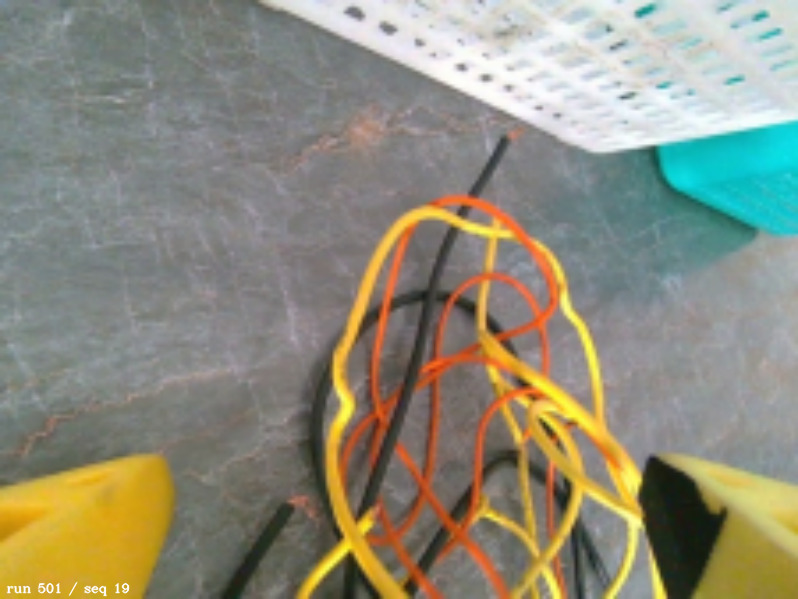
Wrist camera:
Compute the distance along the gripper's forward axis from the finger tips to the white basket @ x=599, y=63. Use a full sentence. Moving straight along its axis, the tool tip reaches the level of the white basket @ x=599, y=63 after 94 mm.
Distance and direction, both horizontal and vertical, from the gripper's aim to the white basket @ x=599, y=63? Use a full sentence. Centering the claw on the white basket @ x=599, y=63 means moving it 59 mm to the right and 73 mm up.
